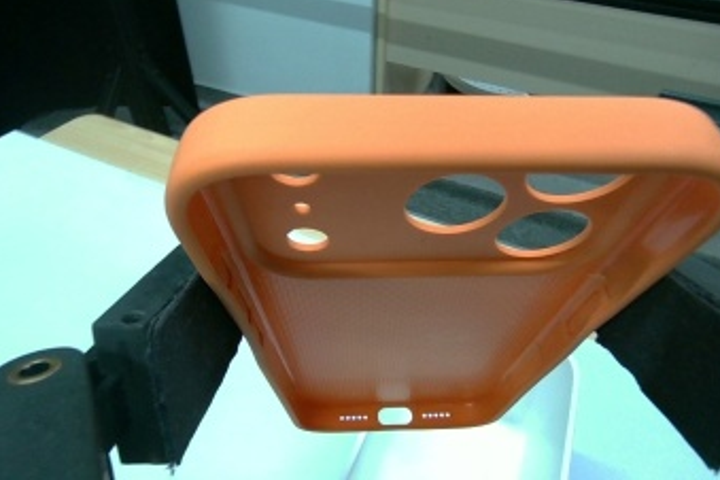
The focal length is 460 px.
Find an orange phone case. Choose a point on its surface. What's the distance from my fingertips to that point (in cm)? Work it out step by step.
Where the fingertips would meet: at (413, 251), depth ≈ 11.2 cm
Orange phone case: at (459, 258), depth ≈ 7.8 cm
Ahead = object depth - fingertip depth = 7.8 - 11.2 = -3.4 cm
Right of the fingertips ≈ 0.5 cm
Down from the fingertips ≈ -0.1 cm
Straight-line distance = √(ahead² + right² + down²) = √((-3.4)² + 0.5² + (-0.1)²) = 3.4 cm
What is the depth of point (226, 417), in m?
0.319
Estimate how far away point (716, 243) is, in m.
1.383
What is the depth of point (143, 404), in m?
0.066
